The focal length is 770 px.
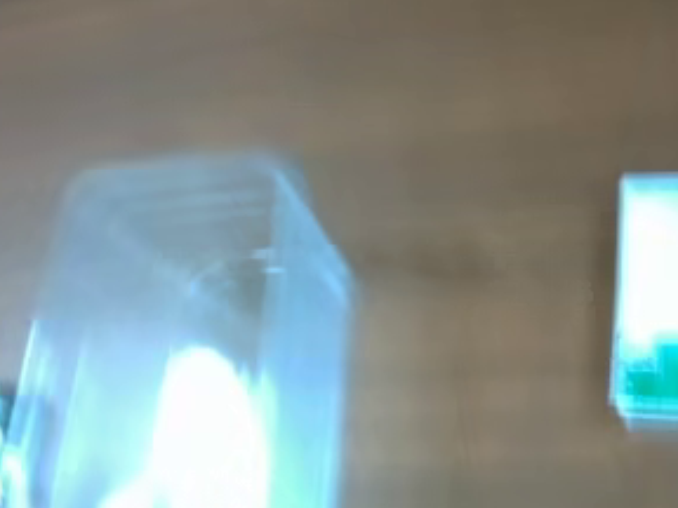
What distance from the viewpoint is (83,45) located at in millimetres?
622

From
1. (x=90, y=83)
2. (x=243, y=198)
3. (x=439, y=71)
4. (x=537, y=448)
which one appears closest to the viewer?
(x=537, y=448)

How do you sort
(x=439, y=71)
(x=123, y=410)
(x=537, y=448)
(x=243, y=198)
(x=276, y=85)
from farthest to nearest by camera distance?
1. (x=276, y=85)
2. (x=439, y=71)
3. (x=123, y=410)
4. (x=243, y=198)
5. (x=537, y=448)

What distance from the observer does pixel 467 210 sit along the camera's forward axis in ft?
1.44

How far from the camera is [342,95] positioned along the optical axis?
1.665 ft

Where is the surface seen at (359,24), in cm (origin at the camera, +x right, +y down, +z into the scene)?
(1.5, -15.5, 52.7)

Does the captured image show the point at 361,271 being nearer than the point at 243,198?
No

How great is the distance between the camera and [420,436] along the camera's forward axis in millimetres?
395

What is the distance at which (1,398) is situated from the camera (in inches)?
19.34

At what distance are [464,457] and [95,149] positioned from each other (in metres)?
0.35

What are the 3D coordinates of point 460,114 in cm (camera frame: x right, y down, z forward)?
(7.5, -8.6, 46.7)

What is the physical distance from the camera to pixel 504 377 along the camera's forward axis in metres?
0.39

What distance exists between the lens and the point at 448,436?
389 millimetres

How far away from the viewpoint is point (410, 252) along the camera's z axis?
442 millimetres

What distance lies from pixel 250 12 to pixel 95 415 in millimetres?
308

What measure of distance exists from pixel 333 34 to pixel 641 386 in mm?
321

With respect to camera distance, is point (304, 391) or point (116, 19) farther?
point (116, 19)

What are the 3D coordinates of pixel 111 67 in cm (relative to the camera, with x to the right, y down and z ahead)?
(-16.5, -13.8, 60.0)

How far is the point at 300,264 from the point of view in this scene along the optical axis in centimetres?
37.5

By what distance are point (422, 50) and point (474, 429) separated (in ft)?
0.82

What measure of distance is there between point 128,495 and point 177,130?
0.25 metres

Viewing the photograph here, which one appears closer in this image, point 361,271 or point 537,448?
point 537,448

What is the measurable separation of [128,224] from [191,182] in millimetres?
56
